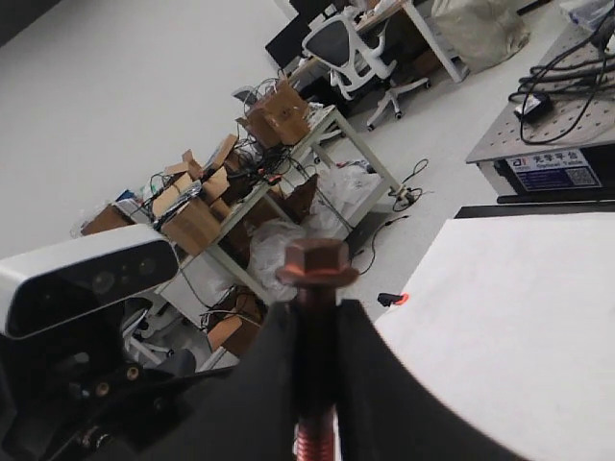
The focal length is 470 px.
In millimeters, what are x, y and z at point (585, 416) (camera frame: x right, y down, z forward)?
(228, 174, 400)

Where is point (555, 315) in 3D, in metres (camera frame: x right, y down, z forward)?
(0.250, 0.110, 0.494)

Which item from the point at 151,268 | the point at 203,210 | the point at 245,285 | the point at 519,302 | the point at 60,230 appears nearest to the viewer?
the point at 151,268

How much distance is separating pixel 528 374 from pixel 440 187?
5.480 feet

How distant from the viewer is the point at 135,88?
10.621 ft

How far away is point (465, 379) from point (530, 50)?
7.963 ft

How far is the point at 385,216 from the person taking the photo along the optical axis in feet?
7.42

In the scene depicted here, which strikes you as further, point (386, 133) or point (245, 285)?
point (386, 133)

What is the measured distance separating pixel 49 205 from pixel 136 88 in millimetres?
959

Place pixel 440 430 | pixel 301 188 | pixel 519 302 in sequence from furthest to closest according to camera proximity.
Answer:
1. pixel 301 188
2. pixel 519 302
3. pixel 440 430

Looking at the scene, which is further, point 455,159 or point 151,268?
point 455,159

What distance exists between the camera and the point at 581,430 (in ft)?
1.29

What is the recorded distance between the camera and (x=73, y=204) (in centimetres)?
313.1

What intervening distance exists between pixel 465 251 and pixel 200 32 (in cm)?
317.6

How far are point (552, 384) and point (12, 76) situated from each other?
352.3 cm

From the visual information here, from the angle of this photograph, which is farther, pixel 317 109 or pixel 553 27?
pixel 553 27

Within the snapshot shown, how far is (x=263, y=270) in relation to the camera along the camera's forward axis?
7.018 ft

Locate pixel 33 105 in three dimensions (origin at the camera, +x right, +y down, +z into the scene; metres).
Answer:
(-1.824, -0.678, 3.061)

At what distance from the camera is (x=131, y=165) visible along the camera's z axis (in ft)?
10.61

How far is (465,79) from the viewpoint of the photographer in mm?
2883

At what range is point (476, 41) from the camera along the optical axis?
2574 millimetres

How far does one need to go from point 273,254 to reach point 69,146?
181.0 centimetres

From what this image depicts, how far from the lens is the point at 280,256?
7.196ft
